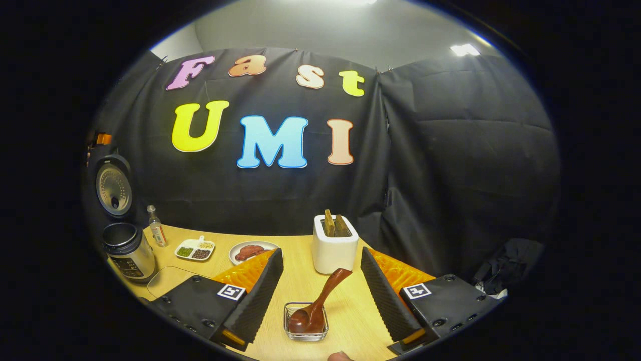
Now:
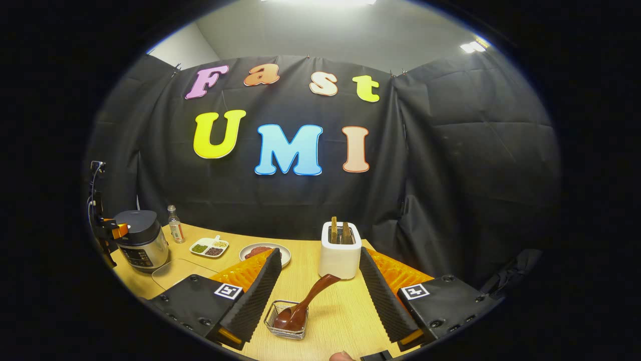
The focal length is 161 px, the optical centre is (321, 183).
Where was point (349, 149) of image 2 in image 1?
[333, 142]
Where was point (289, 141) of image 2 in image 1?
[274, 133]
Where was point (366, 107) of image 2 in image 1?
[351, 101]
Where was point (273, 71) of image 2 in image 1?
[260, 63]
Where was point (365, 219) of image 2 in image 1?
[350, 212]
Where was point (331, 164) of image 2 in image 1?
[316, 156]
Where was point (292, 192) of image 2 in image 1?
[276, 186]
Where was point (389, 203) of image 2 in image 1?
[373, 196]
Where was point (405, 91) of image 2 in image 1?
[390, 87]
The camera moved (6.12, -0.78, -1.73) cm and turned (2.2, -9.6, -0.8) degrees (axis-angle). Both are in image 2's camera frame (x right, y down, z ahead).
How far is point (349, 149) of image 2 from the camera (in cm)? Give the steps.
In image 1: (333, 142)
Lens distortion: too large to triangulate
Depth ≈ 89.6 cm
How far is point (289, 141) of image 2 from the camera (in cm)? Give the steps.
In image 1: (274, 133)
Lens distortion: too large to triangulate
Depth ≈ 85.7 cm
